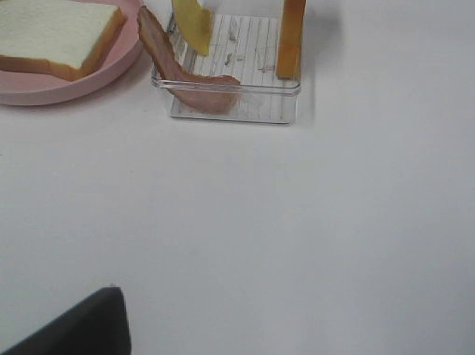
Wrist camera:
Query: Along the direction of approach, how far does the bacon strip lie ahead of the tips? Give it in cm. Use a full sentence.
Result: The axial distance from the jaws to the bacon strip is 33.8 centimeters.
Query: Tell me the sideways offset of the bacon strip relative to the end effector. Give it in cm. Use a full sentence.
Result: The sideways correction needed to align the end effector with the bacon strip is 6.9 centimeters left.
